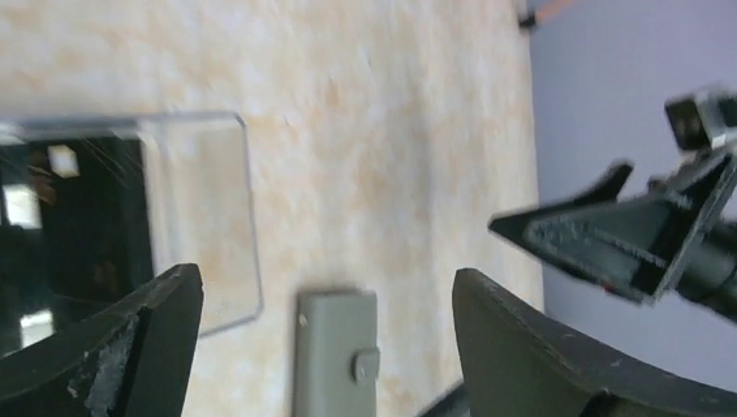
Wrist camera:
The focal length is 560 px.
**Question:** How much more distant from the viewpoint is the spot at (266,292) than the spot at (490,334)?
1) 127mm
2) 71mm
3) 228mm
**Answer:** 3

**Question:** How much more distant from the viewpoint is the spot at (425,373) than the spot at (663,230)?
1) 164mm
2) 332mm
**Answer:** 1

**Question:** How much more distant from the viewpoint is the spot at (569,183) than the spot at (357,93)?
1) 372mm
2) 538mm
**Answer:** 1

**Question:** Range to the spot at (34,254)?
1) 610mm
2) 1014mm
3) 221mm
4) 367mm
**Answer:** 3

